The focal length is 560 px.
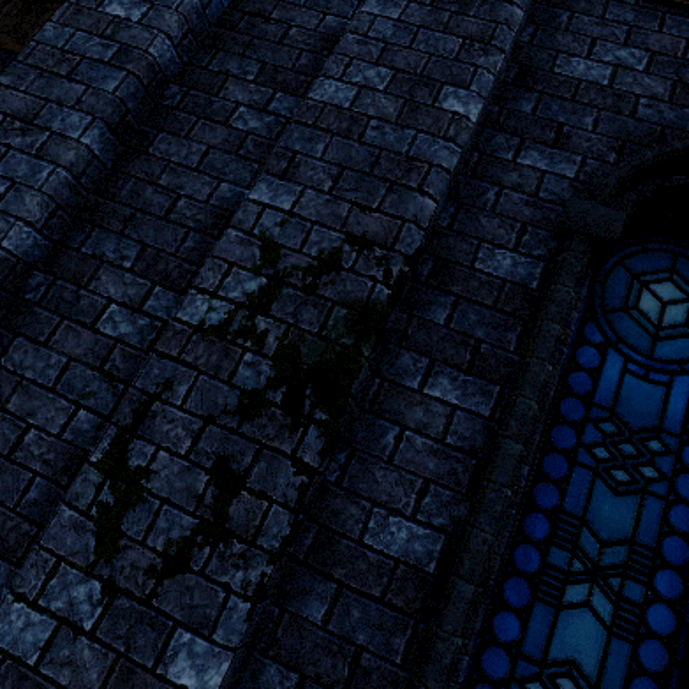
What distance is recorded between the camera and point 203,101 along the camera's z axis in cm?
366

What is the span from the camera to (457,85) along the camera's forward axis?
310 centimetres

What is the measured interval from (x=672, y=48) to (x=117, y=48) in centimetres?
356

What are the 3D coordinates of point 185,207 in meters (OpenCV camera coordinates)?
(-0.95, -0.84, 3.42)

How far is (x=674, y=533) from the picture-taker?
2.92 meters

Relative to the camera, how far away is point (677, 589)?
9.33 ft

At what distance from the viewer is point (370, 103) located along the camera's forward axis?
313 cm

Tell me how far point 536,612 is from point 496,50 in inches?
122

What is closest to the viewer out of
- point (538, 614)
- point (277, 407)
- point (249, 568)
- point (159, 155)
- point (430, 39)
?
point (249, 568)

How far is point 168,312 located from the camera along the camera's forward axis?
3.20 m

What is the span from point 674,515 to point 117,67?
13.5 ft

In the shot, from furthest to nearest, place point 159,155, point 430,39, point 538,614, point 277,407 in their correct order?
point 159,155 > point 430,39 > point 538,614 > point 277,407

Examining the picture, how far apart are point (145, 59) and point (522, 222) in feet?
8.38

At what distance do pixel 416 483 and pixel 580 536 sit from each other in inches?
38.7

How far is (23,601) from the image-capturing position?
2541mm

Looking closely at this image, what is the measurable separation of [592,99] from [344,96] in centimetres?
156

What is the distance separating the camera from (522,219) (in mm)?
3095

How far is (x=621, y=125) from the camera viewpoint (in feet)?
10.5

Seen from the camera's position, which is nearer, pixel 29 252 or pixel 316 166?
pixel 316 166

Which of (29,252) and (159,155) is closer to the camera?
(29,252)

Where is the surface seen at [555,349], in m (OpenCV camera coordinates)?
(1.00, 0.02, 2.60)

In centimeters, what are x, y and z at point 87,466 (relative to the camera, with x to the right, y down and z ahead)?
(-115, 53, 270)

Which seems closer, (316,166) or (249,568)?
(249,568)
